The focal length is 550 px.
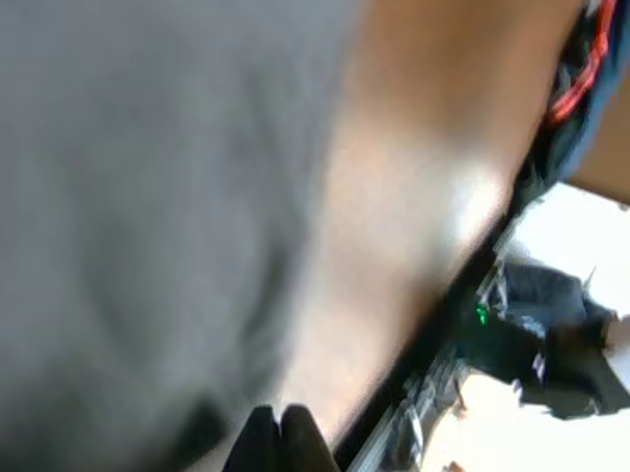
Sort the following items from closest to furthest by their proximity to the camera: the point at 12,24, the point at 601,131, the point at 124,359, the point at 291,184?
1. the point at 12,24
2. the point at 124,359
3. the point at 291,184
4. the point at 601,131

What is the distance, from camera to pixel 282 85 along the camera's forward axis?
146mm

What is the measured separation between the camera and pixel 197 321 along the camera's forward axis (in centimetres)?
15.4

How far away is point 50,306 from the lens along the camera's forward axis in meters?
0.104

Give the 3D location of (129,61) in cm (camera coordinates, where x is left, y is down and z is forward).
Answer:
(3.4, -3.2, 9.8)

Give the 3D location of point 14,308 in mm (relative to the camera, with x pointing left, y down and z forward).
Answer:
(54, 13, 96)

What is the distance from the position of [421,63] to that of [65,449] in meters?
0.190

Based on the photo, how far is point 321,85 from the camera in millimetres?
165

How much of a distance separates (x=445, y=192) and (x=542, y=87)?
24.8 centimetres

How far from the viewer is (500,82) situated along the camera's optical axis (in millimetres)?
367

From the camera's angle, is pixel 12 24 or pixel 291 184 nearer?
pixel 12 24

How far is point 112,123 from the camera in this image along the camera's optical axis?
0.101 metres

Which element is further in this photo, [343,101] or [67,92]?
[343,101]

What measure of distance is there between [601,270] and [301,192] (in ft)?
8.719

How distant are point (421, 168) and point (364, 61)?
0.388ft

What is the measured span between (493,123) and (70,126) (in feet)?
1.158

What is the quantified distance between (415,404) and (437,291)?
0.096 metres

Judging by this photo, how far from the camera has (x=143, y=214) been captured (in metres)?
0.117

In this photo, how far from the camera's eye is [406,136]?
25.0 cm

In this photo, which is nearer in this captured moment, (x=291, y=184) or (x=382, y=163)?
(x=291, y=184)

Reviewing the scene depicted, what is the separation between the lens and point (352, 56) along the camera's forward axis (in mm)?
175

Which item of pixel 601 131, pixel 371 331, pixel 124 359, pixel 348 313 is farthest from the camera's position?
pixel 601 131

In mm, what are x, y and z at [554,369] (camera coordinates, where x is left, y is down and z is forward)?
(-209, 117, 491)
